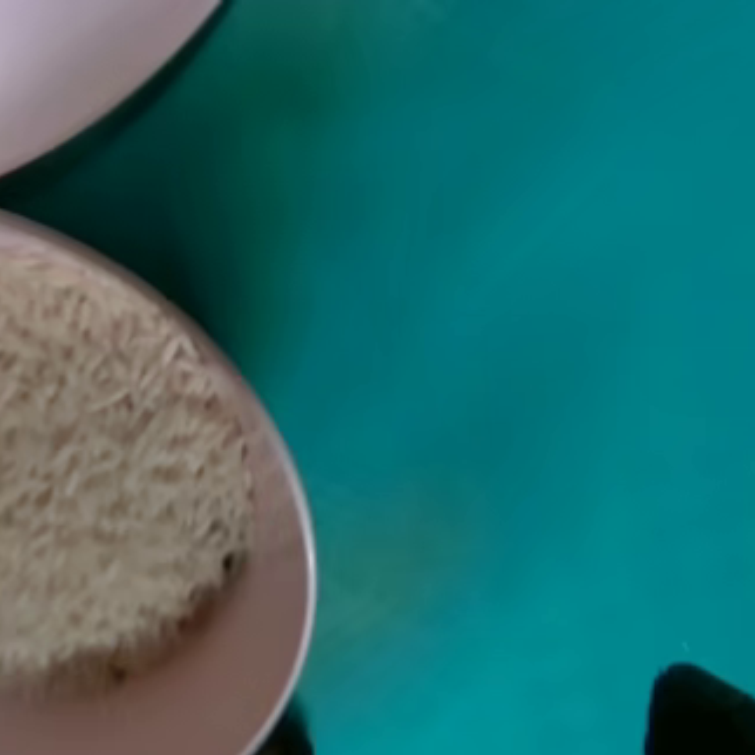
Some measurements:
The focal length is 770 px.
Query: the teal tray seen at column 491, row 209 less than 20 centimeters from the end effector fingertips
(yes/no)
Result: Yes
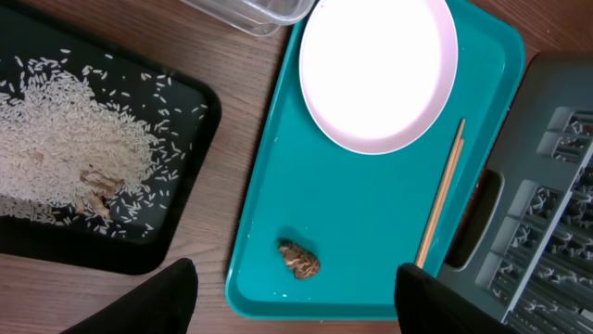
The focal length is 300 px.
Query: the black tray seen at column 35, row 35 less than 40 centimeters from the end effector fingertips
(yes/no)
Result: Yes
